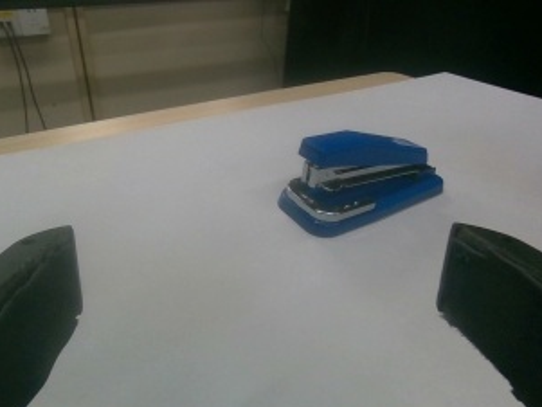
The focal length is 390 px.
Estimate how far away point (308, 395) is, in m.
0.17
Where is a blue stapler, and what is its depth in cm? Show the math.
Position in the image: (370, 175)
Edge pixels: (280, 202), (421, 148)
Size in pixels = √((421 - 280)² + (202 - 148)²) = 151 px
True size ≈ 11.6 cm
Distance = focal length · true size / size in pixels = 390 · 11.6 / 151 = 30.0 cm
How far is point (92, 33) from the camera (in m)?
1.34
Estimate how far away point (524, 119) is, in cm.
44.7
